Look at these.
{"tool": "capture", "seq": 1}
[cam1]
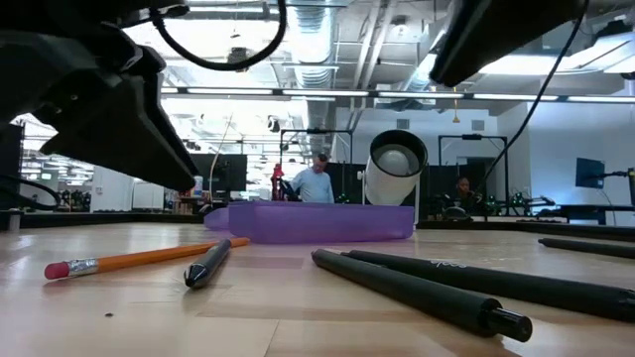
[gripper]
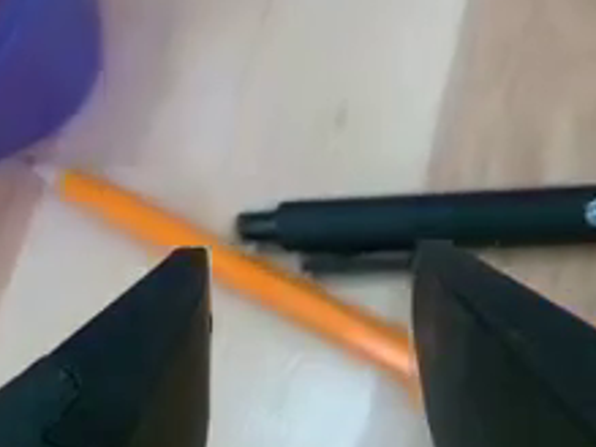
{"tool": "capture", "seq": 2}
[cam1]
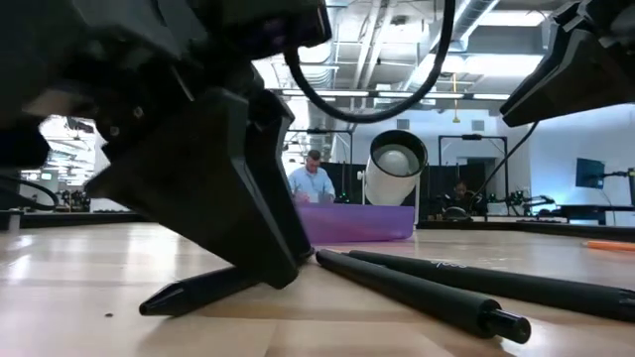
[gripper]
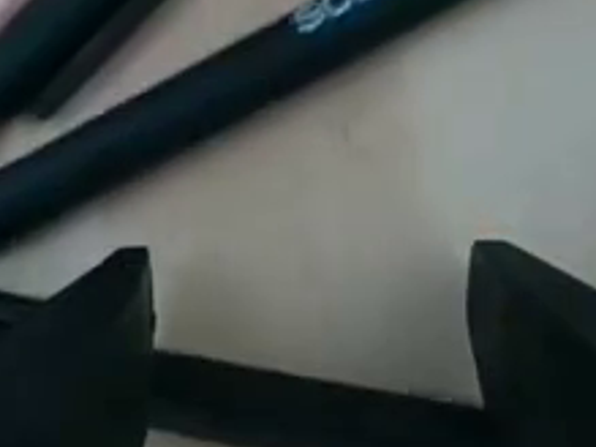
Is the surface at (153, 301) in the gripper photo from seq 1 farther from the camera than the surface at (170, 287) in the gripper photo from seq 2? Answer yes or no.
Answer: No
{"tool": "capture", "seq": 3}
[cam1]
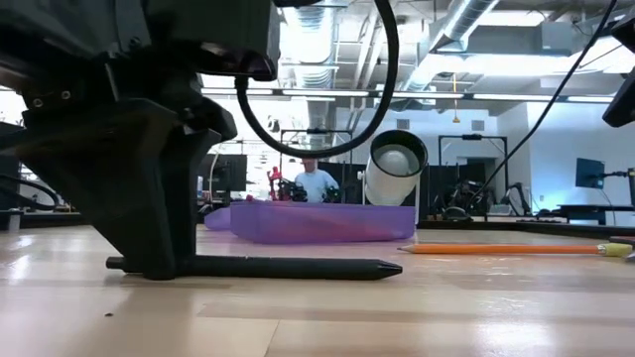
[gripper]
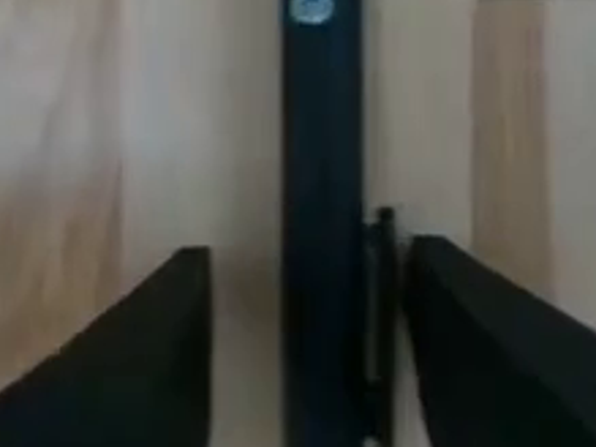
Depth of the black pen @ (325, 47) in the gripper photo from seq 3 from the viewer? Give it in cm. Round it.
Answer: 10 centimetres
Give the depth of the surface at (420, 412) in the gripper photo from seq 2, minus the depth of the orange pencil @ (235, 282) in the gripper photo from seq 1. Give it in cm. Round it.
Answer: -6 centimetres
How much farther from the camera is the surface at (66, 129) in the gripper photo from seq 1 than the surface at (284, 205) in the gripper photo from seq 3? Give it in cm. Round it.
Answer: 10 centimetres
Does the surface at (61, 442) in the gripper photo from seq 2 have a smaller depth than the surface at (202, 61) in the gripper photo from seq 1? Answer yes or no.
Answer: Yes
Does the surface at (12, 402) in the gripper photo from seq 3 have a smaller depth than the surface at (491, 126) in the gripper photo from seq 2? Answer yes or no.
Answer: Yes
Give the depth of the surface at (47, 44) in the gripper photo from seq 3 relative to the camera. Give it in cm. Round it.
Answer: 11 centimetres
